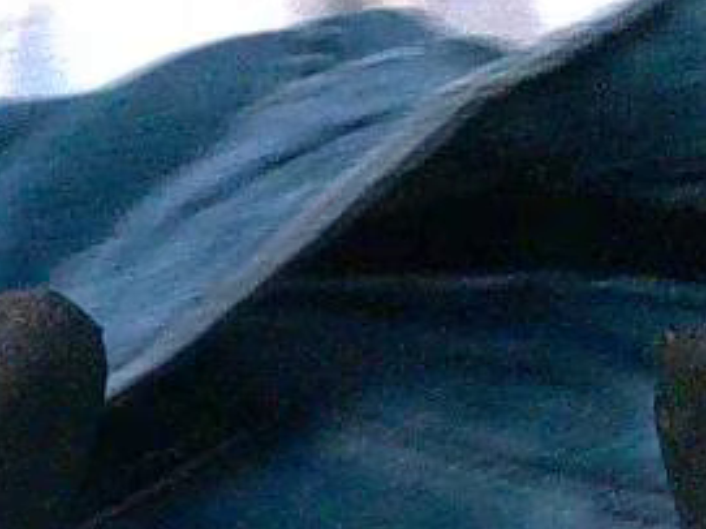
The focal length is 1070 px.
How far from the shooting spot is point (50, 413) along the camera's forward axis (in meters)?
0.086

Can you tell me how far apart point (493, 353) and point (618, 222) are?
26mm

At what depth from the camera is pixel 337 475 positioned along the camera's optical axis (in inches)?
5.75

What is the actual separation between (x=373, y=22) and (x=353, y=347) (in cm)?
7.0

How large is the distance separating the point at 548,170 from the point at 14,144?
9.2 cm

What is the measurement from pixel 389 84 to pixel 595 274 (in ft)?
0.127

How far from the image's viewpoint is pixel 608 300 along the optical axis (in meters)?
0.146

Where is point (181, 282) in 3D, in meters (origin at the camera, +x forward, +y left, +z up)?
(0.132, 0.022, -0.002)

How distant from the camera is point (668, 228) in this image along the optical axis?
0.504 feet

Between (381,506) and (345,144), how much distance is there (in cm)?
4.9

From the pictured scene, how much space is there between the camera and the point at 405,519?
14.2 centimetres

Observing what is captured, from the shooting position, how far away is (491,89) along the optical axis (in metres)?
0.126

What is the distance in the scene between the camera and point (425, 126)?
125 millimetres

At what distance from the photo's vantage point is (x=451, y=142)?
0.133 m

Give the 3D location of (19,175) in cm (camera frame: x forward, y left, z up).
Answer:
(17.6, 5.6, 1.5)

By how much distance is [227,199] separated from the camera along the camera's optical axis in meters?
0.143

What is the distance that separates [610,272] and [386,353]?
33 mm

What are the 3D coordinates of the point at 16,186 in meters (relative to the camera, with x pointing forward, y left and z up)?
(0.175, 0.056, 0.013)
